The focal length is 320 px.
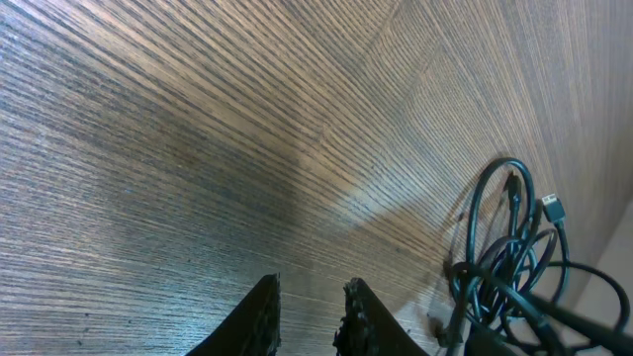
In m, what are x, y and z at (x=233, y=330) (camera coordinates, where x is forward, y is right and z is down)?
(0.062, -0.016, 0.030)

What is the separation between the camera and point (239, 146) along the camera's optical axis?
11.6 centimetres

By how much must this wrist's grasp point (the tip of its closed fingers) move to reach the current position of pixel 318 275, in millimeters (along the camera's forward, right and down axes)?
(68, 2, 16)

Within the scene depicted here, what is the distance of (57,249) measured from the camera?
92 mm

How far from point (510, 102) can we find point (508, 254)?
140 millimetres

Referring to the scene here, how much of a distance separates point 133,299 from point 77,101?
67 mm

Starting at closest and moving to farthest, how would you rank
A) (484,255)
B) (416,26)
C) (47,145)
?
(47,145) → (416,26) → (484,255)

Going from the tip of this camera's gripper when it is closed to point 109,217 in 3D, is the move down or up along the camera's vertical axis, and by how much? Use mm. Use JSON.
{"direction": "up", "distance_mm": 22}

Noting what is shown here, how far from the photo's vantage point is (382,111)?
15.5 centimetres

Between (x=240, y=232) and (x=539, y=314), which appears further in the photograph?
(x=539, y=314)

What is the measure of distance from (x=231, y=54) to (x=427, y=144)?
0.409 ft

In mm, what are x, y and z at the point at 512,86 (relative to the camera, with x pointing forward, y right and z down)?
(228, 140, -66)

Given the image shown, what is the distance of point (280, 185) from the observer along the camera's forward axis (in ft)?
0.43

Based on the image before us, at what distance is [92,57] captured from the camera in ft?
0.27

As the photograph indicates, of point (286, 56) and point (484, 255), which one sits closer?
point (286, 56)

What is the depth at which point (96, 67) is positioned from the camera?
8.5cm

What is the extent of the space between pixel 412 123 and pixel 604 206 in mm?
618

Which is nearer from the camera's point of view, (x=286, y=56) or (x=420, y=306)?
(x=286, y=56)

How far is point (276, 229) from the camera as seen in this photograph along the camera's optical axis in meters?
0.14

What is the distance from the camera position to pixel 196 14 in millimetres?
95

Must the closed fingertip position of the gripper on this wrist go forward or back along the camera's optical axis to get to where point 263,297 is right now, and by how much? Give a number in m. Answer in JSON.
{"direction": "back", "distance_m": 0.018}

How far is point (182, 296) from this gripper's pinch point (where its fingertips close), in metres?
0.06

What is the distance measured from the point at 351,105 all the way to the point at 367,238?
0.08 m

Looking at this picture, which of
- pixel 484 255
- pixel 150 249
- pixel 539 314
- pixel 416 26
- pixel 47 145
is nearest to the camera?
pixel 47 145

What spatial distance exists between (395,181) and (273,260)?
8.0 centimetres

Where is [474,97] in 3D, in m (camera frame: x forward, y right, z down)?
(0.201, 0.099, -0.051)

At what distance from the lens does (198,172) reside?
11.0 centimetres
